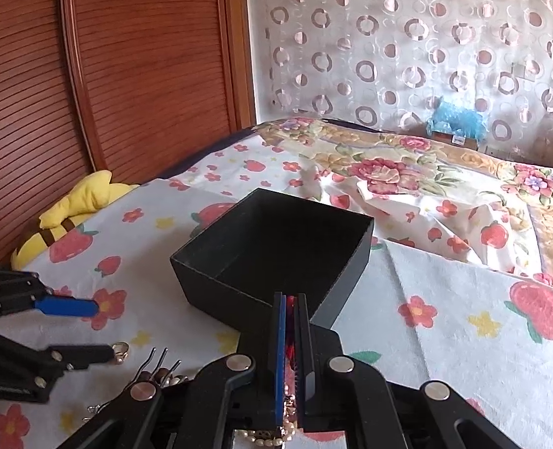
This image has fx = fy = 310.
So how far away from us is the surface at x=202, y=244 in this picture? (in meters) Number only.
0.265
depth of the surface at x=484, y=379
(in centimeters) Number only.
17.1
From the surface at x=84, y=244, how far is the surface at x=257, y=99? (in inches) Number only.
86.3
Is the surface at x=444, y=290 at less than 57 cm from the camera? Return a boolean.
True
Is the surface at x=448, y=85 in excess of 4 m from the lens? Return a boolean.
False
